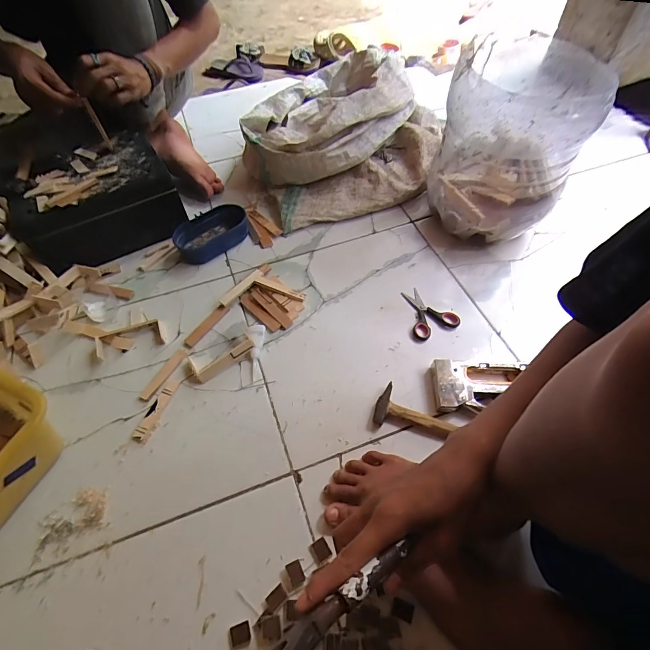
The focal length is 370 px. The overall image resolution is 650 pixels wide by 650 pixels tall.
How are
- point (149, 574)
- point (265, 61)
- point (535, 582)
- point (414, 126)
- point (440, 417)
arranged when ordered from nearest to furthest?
point (535, 582) < point (149, 574) < point (440, 417) < point (414, 126) < point (265, 61)

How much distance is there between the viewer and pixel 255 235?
76.3cm

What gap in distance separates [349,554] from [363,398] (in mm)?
306

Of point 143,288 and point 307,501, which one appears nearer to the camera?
point 307,501

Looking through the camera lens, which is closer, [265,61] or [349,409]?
[349,409]

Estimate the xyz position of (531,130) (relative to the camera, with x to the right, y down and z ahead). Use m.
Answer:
(0.293, -0.276, 0.521)

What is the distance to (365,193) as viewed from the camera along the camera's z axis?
0.797 metres

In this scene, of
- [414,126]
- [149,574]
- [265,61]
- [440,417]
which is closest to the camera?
[149,574]

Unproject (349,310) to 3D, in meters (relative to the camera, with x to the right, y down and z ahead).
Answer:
(0.045, -0.027, 0.677)

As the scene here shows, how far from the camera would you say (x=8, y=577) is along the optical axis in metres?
0.449

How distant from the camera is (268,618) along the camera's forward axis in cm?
41.8

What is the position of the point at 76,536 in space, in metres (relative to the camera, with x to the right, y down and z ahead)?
(-0.321, 0.273, 0.474)

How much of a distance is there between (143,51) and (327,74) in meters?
0.459

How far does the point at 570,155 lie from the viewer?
581 millimetres

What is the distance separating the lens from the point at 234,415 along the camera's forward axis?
1.852 feet

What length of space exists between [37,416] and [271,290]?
38.6 centimetres

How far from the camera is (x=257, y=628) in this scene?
1.367 ft

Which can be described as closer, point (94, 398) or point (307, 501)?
point (307, 501)

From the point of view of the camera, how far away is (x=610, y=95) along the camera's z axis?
53.0cm

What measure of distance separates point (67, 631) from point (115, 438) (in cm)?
22.2

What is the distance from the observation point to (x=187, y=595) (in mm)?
437

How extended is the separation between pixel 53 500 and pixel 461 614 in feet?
1.728

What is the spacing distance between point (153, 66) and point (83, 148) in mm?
214
